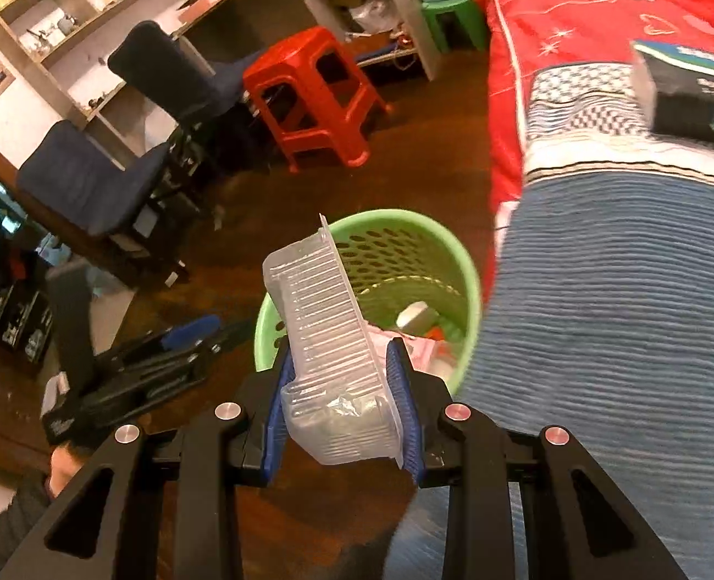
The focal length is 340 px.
What is the depth value of the spot at pixel (218, 28)? Use metres. Roughly is fine.
1.5m.
How long would a straight line from the spot at pixel (237, 240) to the spot at pixel (126, 300) be? Use metres. Roughly is fine.
0.8m.
Of the two, the spot at pixel (575, 155) and the spot at pixel (332, 200), which one is farther back?
The spot at pixel (332, 200).
Report the depth value at the spot at pixel (123, 280). Use metres. Roughly is fine.
1.4m.
